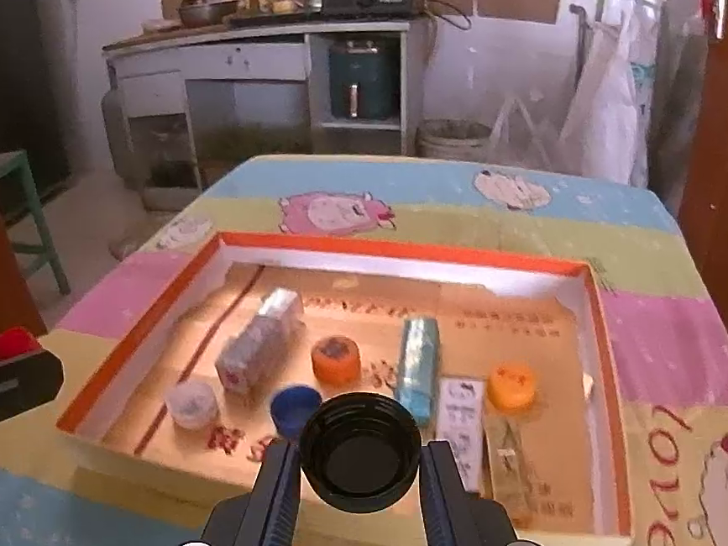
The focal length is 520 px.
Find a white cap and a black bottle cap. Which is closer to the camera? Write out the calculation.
White cap: pixel (191, 400), depth ≈ 29.1 cm
Black bottle cap: pixel (361, 459), depth ≈ 12.8 cm
Comparison: 12.8 < 29.1
Closer to the camera: black bottle cap
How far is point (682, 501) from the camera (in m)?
0.230
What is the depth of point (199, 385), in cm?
29.9
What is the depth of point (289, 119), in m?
1.962
